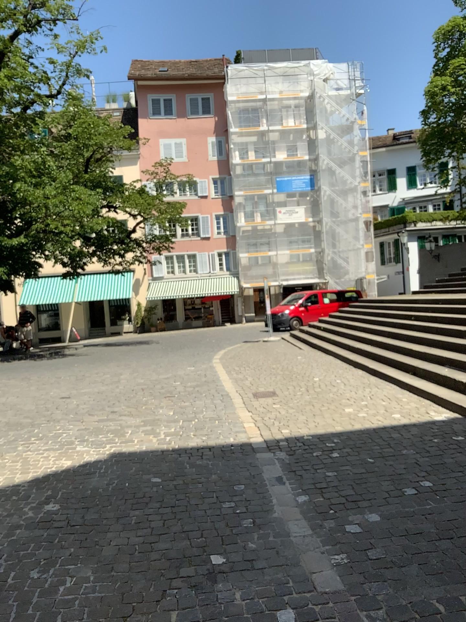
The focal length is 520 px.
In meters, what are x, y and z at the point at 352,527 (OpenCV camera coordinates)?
(0.73, 1.34, 3.22)

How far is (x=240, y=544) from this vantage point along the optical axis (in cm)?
312

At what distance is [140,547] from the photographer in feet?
10.4

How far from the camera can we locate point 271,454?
476 centimetres

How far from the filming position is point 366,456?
4.48 m

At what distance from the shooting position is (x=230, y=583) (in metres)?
2.70

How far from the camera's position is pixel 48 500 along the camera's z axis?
390cm

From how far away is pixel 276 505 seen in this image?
11.9ft

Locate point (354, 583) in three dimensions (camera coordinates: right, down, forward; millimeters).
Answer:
(604, 1373, 2619)

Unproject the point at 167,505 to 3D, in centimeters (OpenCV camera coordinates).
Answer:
(-48, 141, 375)

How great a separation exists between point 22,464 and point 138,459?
41.8 inches

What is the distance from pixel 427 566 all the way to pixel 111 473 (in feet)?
8.81

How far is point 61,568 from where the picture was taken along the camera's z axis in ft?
9.63

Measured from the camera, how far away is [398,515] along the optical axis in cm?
333
